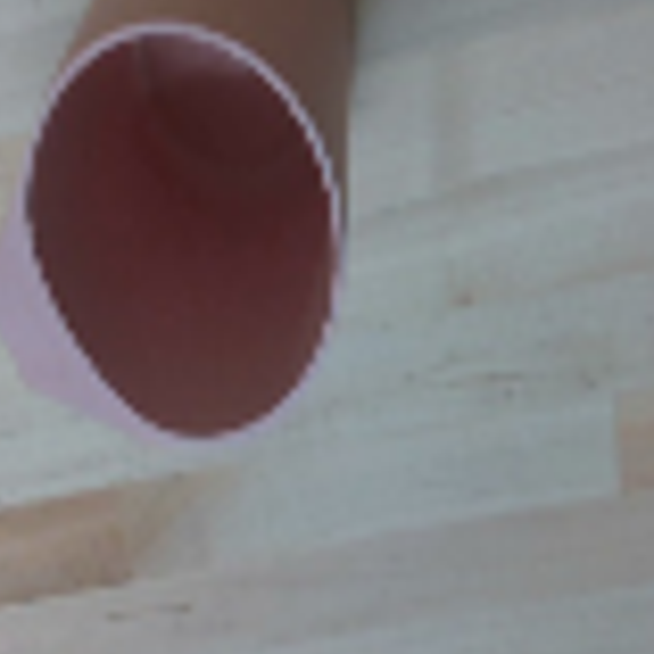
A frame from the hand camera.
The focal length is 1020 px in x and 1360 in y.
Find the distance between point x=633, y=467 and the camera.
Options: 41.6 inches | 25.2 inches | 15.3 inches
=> 15.3 inches
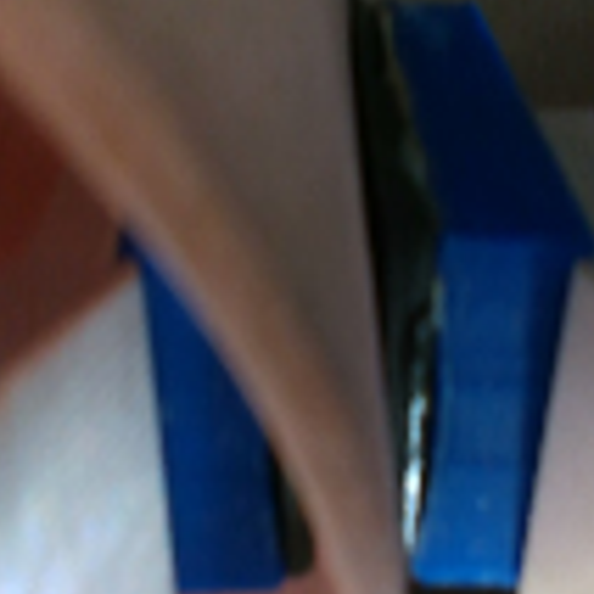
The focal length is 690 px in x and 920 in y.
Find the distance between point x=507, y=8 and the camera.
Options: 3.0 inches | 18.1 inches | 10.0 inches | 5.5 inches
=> 18.1 inches
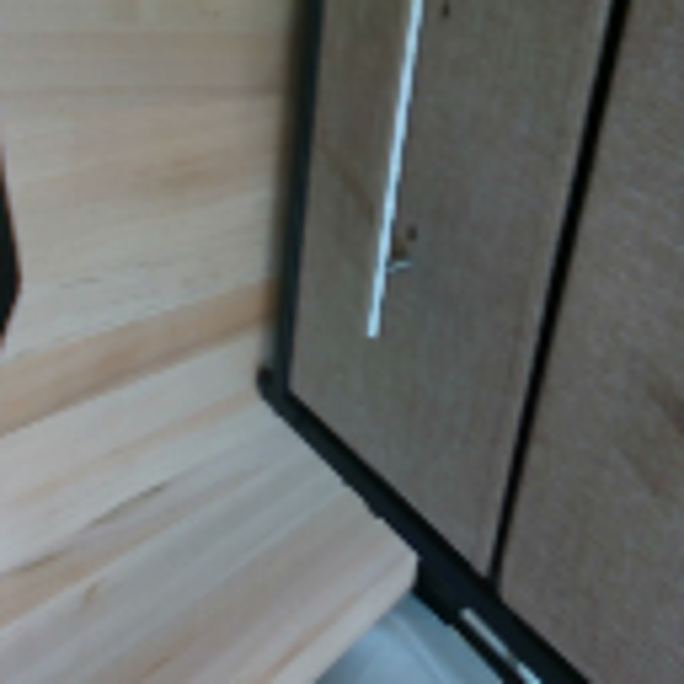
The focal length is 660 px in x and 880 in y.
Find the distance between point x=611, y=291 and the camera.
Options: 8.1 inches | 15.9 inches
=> 15.9 inches
